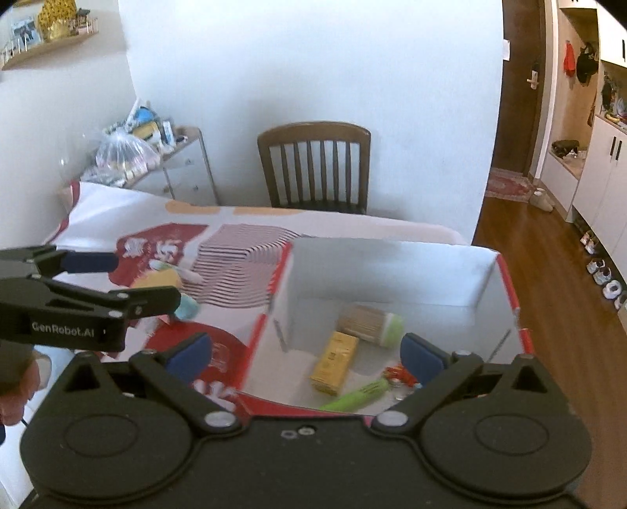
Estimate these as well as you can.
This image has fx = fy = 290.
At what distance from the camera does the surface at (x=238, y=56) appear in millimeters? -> 928
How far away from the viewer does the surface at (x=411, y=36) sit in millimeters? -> 747
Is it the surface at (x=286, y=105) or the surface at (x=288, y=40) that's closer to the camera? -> surface at (x=288, y=40)
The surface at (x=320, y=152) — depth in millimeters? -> 1148
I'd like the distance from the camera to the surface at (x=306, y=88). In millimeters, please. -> 981
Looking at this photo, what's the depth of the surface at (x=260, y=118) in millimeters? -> 1106
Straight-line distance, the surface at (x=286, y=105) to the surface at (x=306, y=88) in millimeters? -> 114
